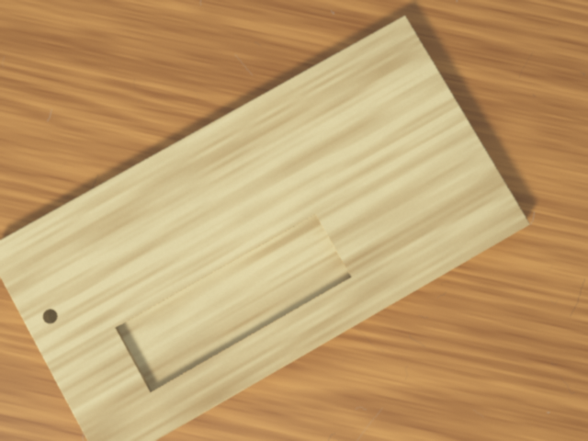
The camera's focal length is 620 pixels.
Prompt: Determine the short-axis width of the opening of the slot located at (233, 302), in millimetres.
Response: 29

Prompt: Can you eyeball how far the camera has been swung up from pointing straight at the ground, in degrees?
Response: 4

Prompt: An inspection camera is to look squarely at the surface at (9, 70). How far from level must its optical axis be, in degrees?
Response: 90

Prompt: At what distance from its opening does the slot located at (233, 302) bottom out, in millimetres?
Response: 3

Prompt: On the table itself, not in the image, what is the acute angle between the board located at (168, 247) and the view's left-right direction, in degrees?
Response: 30

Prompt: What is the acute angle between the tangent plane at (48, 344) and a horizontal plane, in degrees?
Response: 0

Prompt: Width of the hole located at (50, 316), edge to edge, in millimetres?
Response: 6

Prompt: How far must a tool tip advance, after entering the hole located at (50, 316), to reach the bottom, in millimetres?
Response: 6

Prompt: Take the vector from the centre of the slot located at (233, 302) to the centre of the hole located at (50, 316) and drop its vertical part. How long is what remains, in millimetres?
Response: 73

